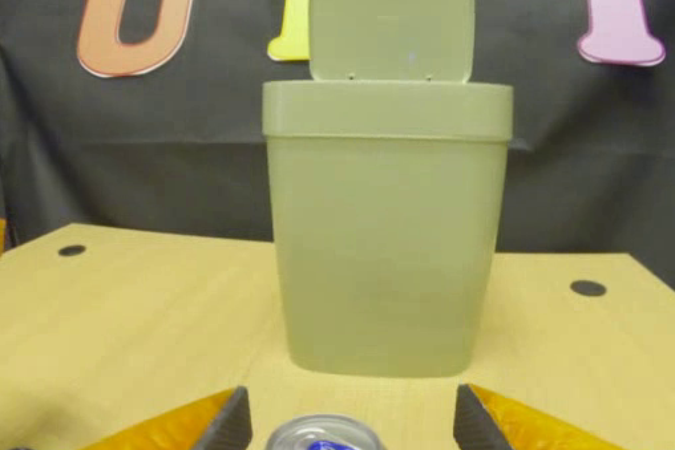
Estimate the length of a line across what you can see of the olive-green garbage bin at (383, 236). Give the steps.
Actual size ≈ 18.2 cm
Edges: (267, 163), (505, 163)
Apparent size = 505 − 267 = 238 px
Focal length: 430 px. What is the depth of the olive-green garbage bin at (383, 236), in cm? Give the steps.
Depth = focal length × actual size / apparent size = 430 × 18.2 / 238 = 32.9 cm
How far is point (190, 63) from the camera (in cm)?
73.2
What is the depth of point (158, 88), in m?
0.740
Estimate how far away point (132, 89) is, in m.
0.739
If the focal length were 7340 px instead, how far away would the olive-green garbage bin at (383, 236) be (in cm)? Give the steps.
Depth = focal length × actual size / apparent size = 7340 × 18.2 / 238 = 561.3 cm
